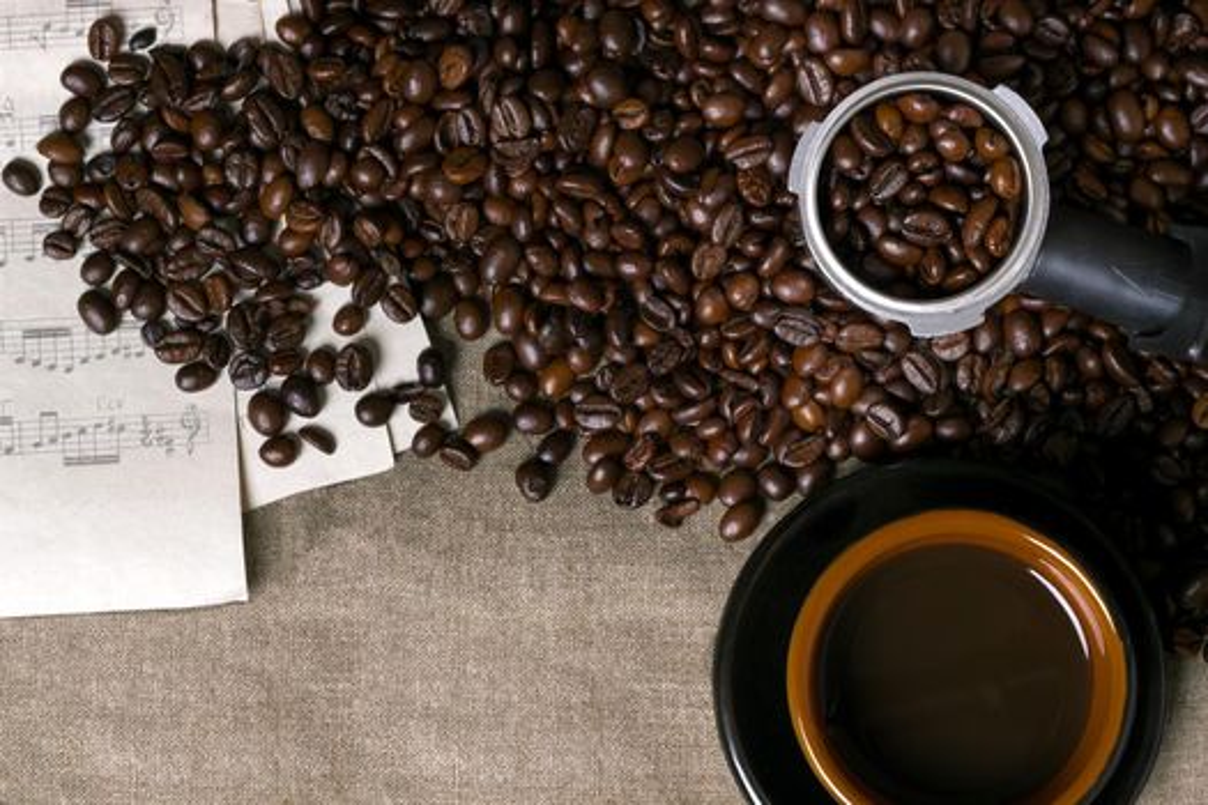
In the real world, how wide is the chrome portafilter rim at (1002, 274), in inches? My estimate is 2.7 in.
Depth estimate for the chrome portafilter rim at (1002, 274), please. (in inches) 23.0 in, roughly.
